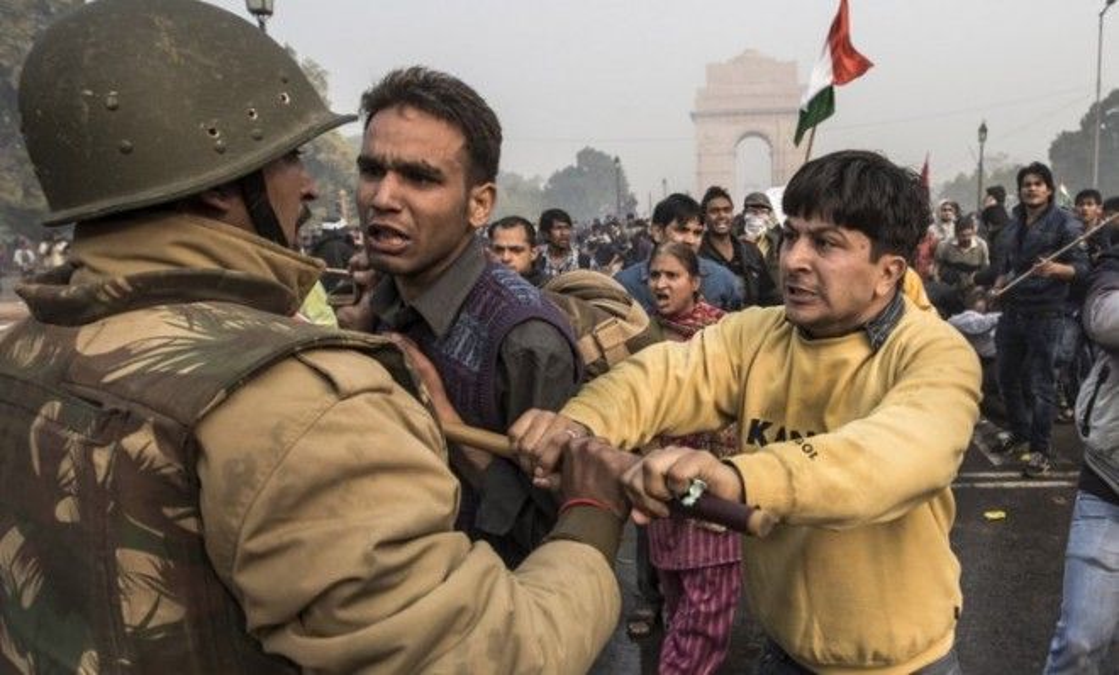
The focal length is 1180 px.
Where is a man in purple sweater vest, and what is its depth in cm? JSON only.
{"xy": [460, 289], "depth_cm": 230.3}
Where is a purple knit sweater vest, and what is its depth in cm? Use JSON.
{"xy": [487, 341], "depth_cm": 224.2}
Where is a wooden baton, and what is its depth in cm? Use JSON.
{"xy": [697, 511], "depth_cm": 193.6}
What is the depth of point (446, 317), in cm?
227.8
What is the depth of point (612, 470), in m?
1.996
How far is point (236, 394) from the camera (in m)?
1.723
